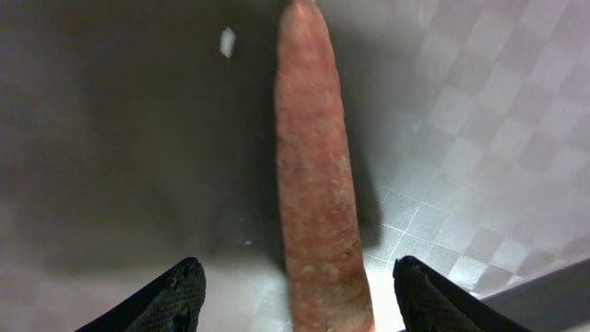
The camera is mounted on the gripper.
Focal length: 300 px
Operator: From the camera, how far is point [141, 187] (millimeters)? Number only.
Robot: 99
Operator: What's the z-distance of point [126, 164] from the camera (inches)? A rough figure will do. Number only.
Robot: 4
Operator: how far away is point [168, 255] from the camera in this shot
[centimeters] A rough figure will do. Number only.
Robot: 11
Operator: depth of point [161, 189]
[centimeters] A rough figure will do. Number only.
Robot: 10
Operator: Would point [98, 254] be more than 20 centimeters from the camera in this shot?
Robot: no
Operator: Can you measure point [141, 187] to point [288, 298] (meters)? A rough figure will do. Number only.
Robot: 0.07
